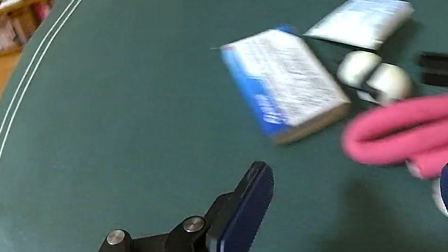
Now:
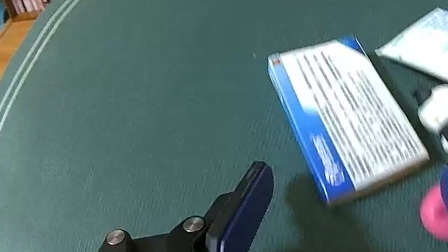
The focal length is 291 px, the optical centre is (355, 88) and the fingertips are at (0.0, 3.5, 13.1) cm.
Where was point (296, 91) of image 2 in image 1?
[244, 67]
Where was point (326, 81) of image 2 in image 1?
[266, 57]
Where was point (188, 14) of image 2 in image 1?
[157, 24]
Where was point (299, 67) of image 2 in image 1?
[244, 50]
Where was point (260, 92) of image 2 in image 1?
[218, 73]
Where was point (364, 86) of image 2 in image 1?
[296, 58]
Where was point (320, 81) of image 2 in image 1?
[261, 58]
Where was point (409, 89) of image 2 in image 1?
[331, 57]
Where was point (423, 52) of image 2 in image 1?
[342, 29]
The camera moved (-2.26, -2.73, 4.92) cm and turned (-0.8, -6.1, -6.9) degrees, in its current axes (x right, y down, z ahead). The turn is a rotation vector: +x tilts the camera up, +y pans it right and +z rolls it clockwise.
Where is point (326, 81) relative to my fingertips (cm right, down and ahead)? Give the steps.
Same point in image 1: (266, 57)
Lens distortion: small
Without the rotation = (266, 57) rotated by (0.8, 6.1, 6.9) degrees = (303, 45)
Shift in y = 45 - 81 = -36 px
Pixels from centre = 45 - 88 = -43 px
Depth = (focal length × move down - pixels from centre × move ahead) / shift = (291 × (-2.73) - (-43) × 4.92) / (-36) = (-794.43 - (-211.56)) / (-36) = -582.87 / (-36) = 16.2 cm
Right of the camera = (x - centre x) × depth / focal length = (326 - 355) × 16.2 / 291 = -1.6 cm
Down from the camera = (y - centre y) × depth / focal length = (81 - 88) × 16.2 / 291 = -0.4 cm
From the fingertips = (right, down, depth) - fingertips = (-1.6, -0.4, 16.2) - (0.0, 3.5, 13.1) = (-1.6, -3.9, 3.1) cm
Between the fingers? no
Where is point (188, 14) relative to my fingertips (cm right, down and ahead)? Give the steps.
Same point in image 1: (157, 24)
Lens distortion: too large to triangulate
Estimated depth ≈ 18.5 cm
Right of the camera ≈ -12.4 cm
Down from the camera ≈ -5.4 cm
From the fingertips = (right, down, depth) - fingertips = (-12.4, -5.4, 18.5) - (0.0, 3.5, 13.1) = (-12.4, -8.9, 5.4) cm
Between the fingers? no
